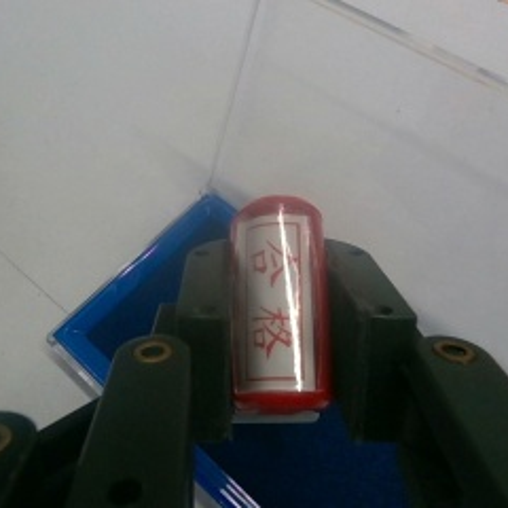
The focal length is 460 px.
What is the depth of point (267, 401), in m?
0.09
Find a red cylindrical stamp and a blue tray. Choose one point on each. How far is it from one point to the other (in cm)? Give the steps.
Red cylindrical stamp: pixel (280, 312), depth ≈ 9.1 cm
Blue tray: pixel (293, 464), depth ≈ 14.1 cm
Offset across the image ≈ 5.4 cm
Depth offset = 14.1 - 9.1 = 5.0 cm
Straight-line distance = √(offset across the image² + depth offset²) = √(5.4² + 5.0²) = 7.4 cm
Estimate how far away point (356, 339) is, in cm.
7.8
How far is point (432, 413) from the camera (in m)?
0.06
